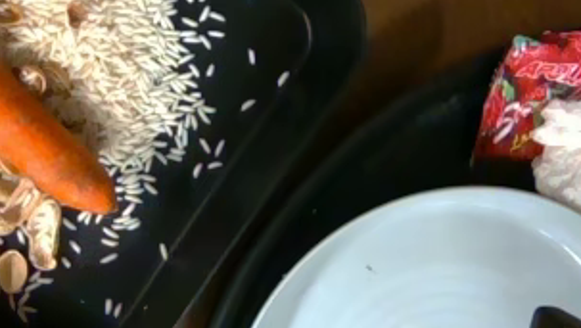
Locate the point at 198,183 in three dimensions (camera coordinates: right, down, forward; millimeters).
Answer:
(-37, 8, 249)

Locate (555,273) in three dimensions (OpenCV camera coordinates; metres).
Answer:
(0.111, 0.046, 0.279)

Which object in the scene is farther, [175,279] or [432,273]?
[432,273]

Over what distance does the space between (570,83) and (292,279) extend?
13.4 cm

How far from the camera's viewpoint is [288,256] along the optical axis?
249 mm

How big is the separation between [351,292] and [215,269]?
64mm

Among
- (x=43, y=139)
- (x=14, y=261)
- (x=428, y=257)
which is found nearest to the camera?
(x=43, y=139)

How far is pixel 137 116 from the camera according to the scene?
0.238 metres

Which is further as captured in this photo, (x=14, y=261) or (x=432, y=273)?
(x=432, y=273)

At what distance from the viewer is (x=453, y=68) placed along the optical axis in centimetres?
25.0

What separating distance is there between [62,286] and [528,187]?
0.645 feet

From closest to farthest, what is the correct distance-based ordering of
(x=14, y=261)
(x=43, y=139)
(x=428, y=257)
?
(x=43, y=139)
(x=14, y=261)
(x=428, y=257)

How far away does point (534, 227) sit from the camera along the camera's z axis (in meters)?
0.270

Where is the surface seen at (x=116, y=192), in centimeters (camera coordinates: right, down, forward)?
(-6.4, 1.1, 22.3)

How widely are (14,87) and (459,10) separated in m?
0.179

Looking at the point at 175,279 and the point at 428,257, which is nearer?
the point at 175,279

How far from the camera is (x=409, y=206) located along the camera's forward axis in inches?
9.94

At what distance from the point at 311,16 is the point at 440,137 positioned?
73 millimetres

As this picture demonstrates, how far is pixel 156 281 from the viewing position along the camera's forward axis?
0.251 meters

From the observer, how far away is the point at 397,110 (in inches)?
9.62

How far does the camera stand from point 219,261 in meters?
0.231

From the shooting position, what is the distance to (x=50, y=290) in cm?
24.5

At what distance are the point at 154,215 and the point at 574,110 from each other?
17.1 cm
